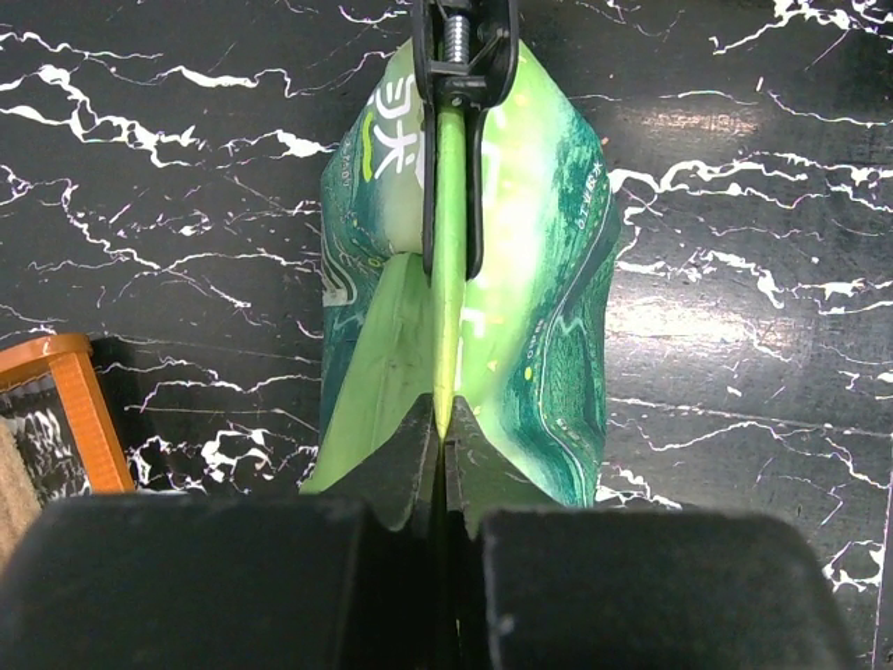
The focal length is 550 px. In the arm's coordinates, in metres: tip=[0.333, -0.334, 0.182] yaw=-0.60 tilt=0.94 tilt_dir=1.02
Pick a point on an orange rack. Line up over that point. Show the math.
Orange rack: pixel (60, 356)
Where the gripper would land: (466, 393)
Offset right in the picture ≈ -0.227 m
Offset up in the picture ≈ 0.019 m
Picture right, in the arm's axes = (cos(yaw), sin(yaw)) = (cos(-0.60), sin(-0.60)) = (0.825, -0.565)
Picture up, in the arm's axes = (-sin(yaw), cos(yaw)) = (0.565, 0.825)
Move = offset right · picture right + offset up · picture up = -0.227 · (0.825, -0.565) + 0.019 · (0.565, 0.825) = (-0.177, 0.144) m
Target = tip + move = (0.333, -0.334) + (-0.177, 0.144) = (0.156, -0.190) m
Length of the move = √((-0.177)² + 0.144²) = 0.228 m
Lined up already (within 0.02 m)? 0.228 ≥ 0.02, so no
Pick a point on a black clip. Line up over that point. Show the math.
Black clip: pixel (472, 31)
Where the gripper would land: (466, 393)
Offset right in the picture ≈ 0.009 m
Offset up in the picture ≈ 0.093 m
Picture right, in the arm's axes = (cos(yaw), sin(yaw)) = (cos(-0.60), sin(-0.60)) = (0.825, -0.565)
Picture up, in the arm's axes = (-sin(yaw), cos(yaw)) = (0.565, 0.825)
Move = offset right · picture right + offset up · picture up = 0.009 · (0.825, -0.565) + 0.093 · (0.565, 0.825) = (0.060, 0.072) m
Target = tip + move = (0.333, -0.334) + (0.060, 0.072) = (0.393, -0.262) m
Length of the move = √(0.060² + 0.072²) = 0.094 m
Lined up already (within 0.02 m)? 0.094 ≥ 0.02, so no
